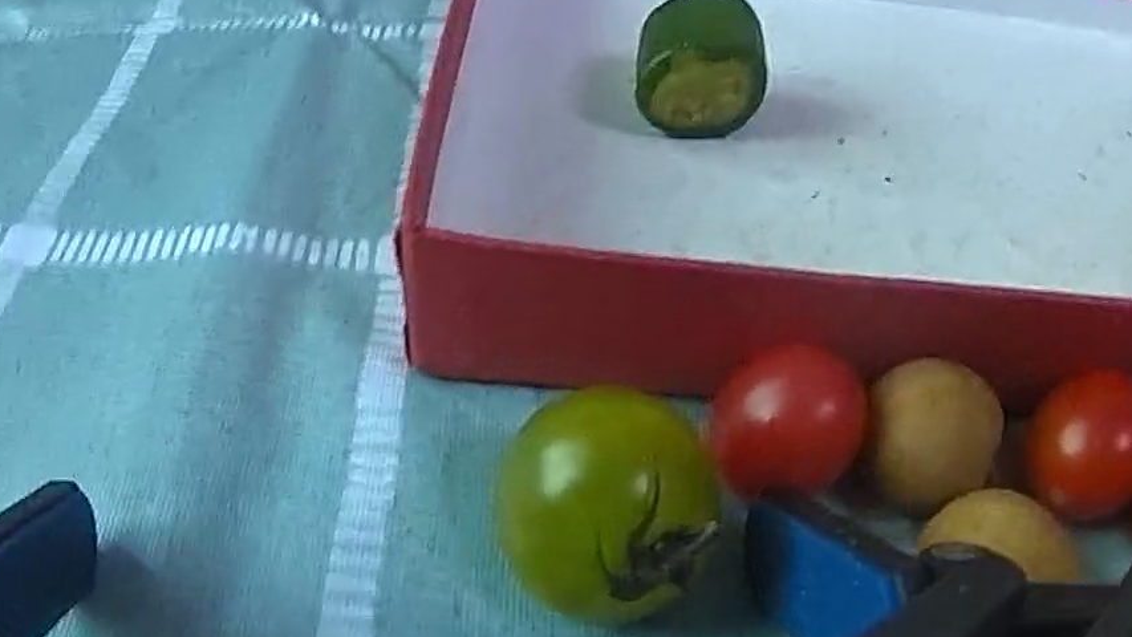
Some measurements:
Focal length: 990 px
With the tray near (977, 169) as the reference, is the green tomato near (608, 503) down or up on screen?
Down.
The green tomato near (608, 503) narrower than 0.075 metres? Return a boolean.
True
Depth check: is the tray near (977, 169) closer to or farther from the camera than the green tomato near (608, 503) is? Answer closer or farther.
Farther.
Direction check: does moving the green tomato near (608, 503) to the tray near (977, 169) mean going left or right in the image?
Right.
